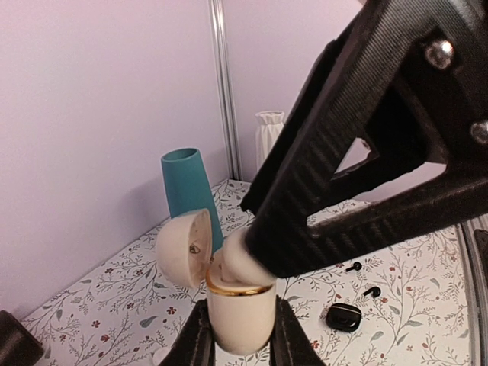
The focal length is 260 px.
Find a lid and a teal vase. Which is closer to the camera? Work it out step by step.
Lid: at (184, 240), depth ≈ 7.3 cm
Teal vase: at (188, 192), depth ≈ 44.9 cm
Comparison: 7.3 < 44.9
Closer: lid
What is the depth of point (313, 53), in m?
0.614
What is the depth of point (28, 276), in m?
0.362
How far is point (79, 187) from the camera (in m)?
0.456
